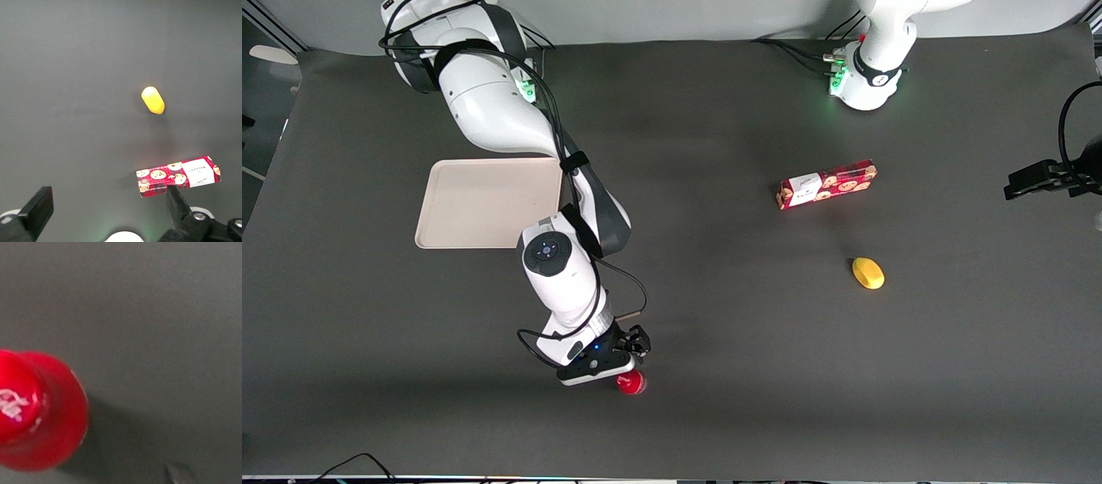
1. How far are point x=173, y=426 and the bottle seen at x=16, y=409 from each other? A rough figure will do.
Close to 20 centimetres.
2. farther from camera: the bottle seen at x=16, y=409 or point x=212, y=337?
It would be point x=212, y=337.
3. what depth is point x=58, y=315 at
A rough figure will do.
33 centimetres from the camera.
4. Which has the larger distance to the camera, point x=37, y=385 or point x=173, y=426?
Point x=173, y=426 is the more distant one.
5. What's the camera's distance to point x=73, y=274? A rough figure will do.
I'd estimate 33 centimetres.
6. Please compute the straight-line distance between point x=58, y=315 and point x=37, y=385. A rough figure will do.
Around 19 centimetres.
